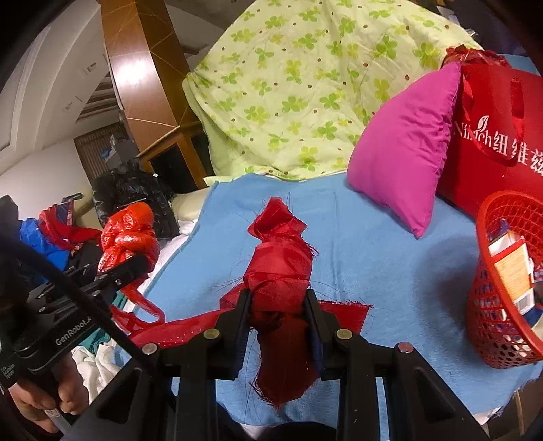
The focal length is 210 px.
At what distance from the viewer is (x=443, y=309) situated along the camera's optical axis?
0.688 feet

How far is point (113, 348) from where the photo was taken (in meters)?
0.375

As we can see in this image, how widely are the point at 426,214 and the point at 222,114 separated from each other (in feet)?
3.487

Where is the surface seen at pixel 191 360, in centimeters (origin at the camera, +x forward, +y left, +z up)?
(6.0, 2.9, -4.2)

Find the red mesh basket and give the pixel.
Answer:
(502,299)

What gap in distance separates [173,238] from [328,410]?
0.823 meters

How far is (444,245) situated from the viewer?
0.294 metres

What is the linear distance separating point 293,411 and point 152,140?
1.358 meters

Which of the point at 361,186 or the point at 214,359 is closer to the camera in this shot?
the point at 214,359

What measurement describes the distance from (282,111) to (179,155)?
0.618 metres

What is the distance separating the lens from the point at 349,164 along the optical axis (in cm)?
57.4

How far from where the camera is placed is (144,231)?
0.533 feet

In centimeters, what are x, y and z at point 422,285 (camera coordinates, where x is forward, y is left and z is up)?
(25.7, -22.6, -7.2)

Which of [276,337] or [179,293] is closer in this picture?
[276,337]

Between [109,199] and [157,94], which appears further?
[157,94]

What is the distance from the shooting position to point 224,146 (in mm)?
1104

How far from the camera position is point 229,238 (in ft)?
1.983

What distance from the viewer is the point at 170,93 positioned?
2.788 feet
